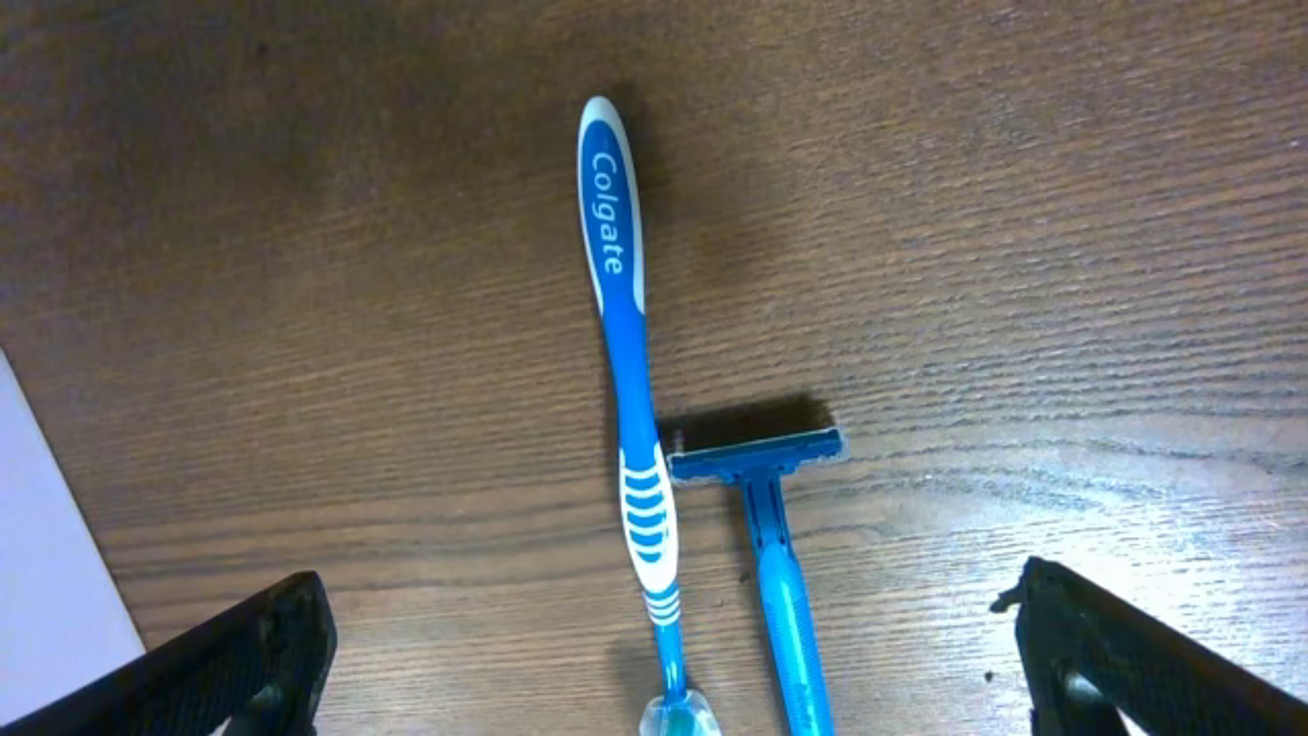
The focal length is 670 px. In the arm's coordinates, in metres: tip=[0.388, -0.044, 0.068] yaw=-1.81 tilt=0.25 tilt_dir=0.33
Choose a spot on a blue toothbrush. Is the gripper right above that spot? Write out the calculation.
Blue toothbrush: pixel (657, 544)
Going straight down, the gripper lands at: (686, 453)
Gap right in the image ≈ -0.007 m
Gap up in the image ≈ -0.023 m
Image right, in the arm's axes = (cos(yaw), sin(yaw)) = (cos(-1.81), sin(-1.81)) = (-0.237, -0.972)
Image up, in the arm's axes = (-sin(yaw), cos(yaw)) = (0.972, -0.237)
Move = gap right × image right + gap up × image up = -0.007 × (-0.237, -0.972) + (-0.023) × (0.972, -0.237) = (-0.021, 0.012) m
Target = tip + move = (0.388, -0.044) + (-0.021, 0.012) = (0.367, -0.032) m
Length of the move = √((-0.021)² + 0.012²) = 0.024 m
Lined up (within 0.02 m)? 0.024 ≥ 0.02, so no
